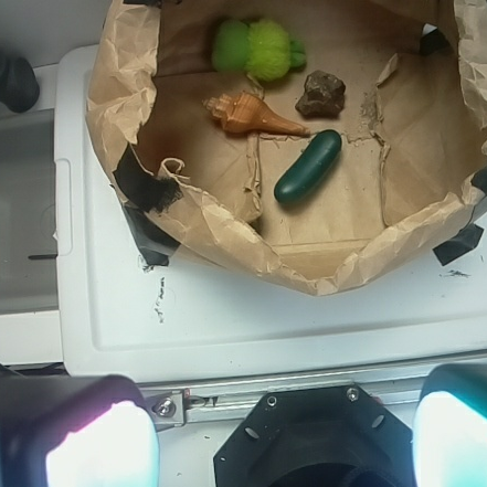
Looking at this photo, is the plastic pickle or the brown paper-bag basin farther from where the picture was taken?
plastic pickle
Roughly how long would you say the plastic pickle is in cm?
7
The plastic pickle: how wide in cm?
3
Judging from the image, how far is the white board seen at (321, 320) from the brown paper-bag basin seen at (124, 90) in cm?
20
Find the distance between the fuzzy lime-green ball toy seen at (256, 50) and the orange seashell seen at (250, 113). Use cm.
5
